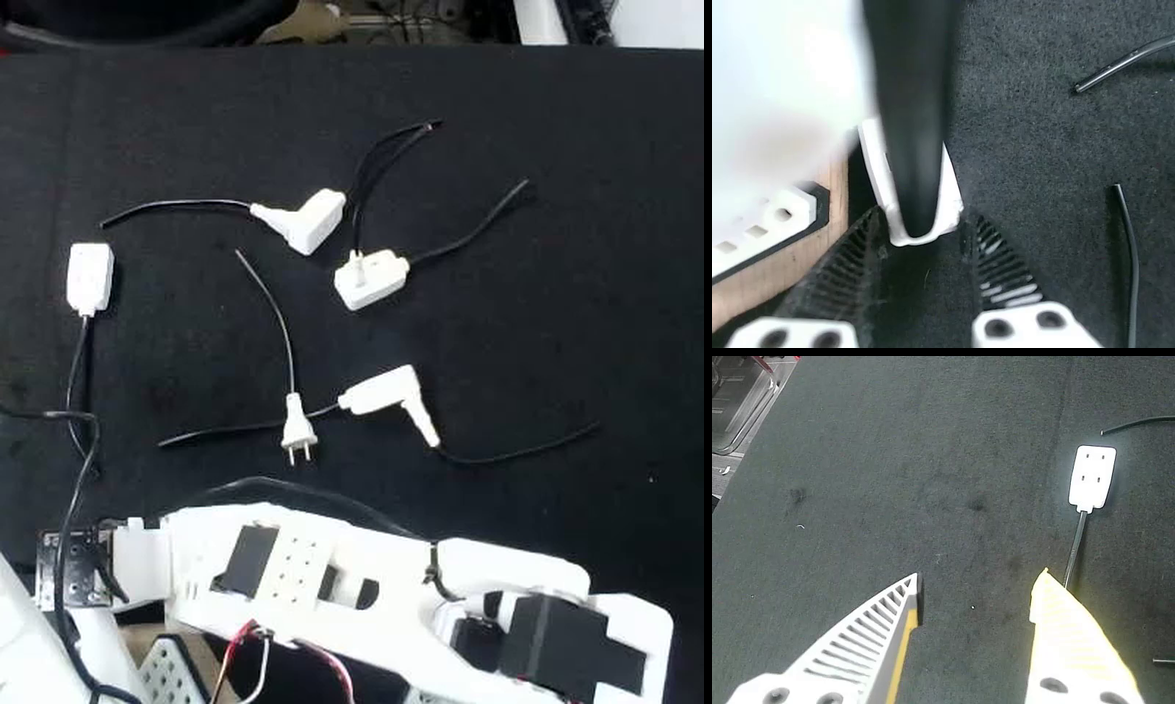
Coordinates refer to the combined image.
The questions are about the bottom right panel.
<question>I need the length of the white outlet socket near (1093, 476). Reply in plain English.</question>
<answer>Around 0.056 meters long.</answer>
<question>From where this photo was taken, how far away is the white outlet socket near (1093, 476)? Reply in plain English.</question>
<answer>Depth: 0.269 meters.</answer>
